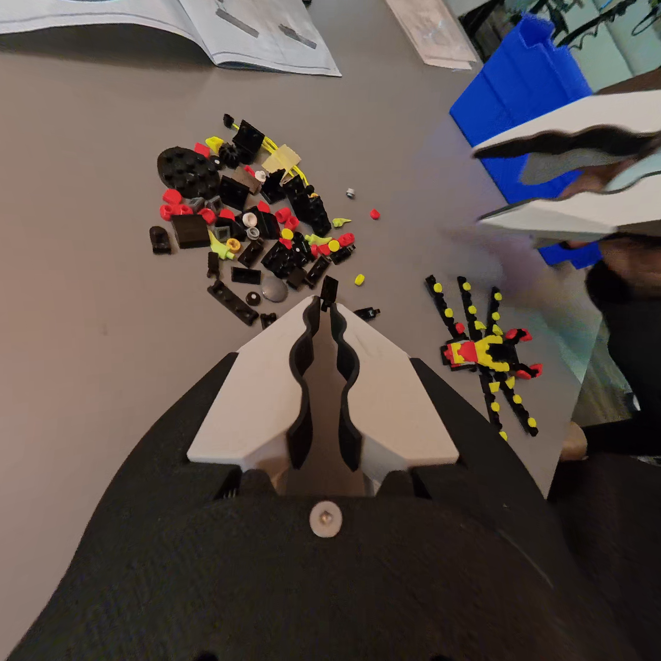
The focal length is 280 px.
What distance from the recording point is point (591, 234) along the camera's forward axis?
15.4 cm

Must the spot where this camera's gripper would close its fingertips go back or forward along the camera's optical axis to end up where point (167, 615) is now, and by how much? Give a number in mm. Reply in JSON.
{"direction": "back", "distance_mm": 113}

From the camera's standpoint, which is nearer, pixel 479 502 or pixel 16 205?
pixel 479 502

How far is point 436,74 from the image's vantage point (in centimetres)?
39.7

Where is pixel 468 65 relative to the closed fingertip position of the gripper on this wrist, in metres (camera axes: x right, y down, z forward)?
(0.235, -0.438, 0.321)

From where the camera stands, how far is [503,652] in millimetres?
37

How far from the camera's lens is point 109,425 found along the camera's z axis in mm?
112

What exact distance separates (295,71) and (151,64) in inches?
4.65

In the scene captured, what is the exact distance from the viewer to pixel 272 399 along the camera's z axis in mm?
79

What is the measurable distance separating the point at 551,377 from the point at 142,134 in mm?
427

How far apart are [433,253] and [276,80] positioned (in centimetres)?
19.5

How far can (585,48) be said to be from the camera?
406.3cm

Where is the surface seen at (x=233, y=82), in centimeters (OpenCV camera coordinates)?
(-6.9, -17.7, 19.7)

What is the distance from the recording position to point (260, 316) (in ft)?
0.518

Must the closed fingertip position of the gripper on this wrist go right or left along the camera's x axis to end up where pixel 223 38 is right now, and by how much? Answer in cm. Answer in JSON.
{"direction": "left", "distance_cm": 7.6}

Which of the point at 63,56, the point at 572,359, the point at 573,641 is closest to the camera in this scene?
the point at 573,641

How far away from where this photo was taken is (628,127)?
152 millimetres

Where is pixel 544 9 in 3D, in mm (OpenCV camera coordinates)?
(2283, -3420, 2954)

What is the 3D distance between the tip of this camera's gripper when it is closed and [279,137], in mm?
144

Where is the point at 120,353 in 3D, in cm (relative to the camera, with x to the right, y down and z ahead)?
(-9.1, 1.0, 12.1)

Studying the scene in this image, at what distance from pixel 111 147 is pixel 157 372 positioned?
4.70 inches

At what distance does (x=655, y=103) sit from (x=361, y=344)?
0.704 feet

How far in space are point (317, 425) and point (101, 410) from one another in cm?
9.9

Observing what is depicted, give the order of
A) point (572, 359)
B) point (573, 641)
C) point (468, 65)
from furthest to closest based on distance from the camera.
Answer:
point (468, 65) → point (572, 359) → point (573, 641)

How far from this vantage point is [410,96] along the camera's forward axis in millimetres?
334

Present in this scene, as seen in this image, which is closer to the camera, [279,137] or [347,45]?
[279,137]

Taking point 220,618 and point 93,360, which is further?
point 93,360
